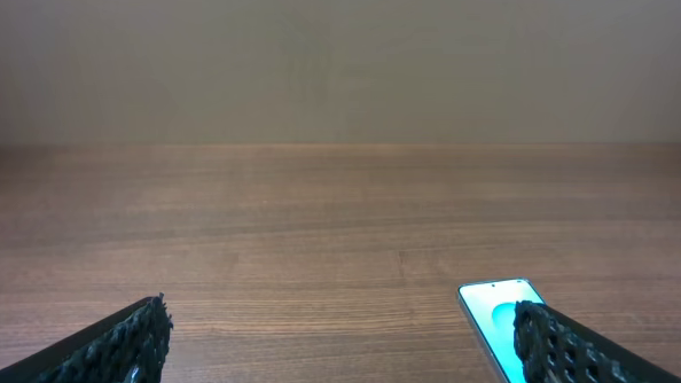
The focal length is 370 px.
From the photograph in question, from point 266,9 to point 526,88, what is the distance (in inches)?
16.51

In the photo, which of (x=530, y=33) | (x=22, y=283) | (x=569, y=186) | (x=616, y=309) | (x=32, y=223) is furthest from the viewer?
(x=530, y=33)

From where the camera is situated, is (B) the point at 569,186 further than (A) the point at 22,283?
Yes

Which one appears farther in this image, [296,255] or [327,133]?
[327,133]

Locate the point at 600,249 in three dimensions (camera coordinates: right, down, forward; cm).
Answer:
(27.8, 6.2, 38.8)

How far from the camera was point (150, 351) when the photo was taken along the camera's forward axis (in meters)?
0.09

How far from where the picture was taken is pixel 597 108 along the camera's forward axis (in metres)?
0.61

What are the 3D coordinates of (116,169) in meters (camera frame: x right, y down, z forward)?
(-0.325, -0.033, 0.544)

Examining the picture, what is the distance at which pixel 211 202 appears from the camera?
0.47 m

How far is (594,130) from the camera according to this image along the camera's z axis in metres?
0.63

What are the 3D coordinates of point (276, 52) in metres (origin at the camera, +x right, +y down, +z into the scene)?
(-0.094, -0.207, 0.551)

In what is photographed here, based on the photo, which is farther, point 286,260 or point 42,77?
point 42,77

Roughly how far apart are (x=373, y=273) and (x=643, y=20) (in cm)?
57.2

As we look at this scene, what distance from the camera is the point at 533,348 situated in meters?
0.09

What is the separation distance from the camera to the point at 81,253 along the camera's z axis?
1.242ft

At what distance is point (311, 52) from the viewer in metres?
0.55

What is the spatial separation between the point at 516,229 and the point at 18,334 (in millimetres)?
473

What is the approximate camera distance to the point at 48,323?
30.3 cm

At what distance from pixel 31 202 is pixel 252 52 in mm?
346

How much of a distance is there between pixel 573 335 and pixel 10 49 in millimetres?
739

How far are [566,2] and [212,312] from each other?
61.4cm

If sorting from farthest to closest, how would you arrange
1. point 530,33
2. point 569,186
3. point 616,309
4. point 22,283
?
1. point 530,33
2. point 569,186
3. point 22,283
4. point 616,309

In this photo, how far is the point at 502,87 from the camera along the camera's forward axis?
0.59 m
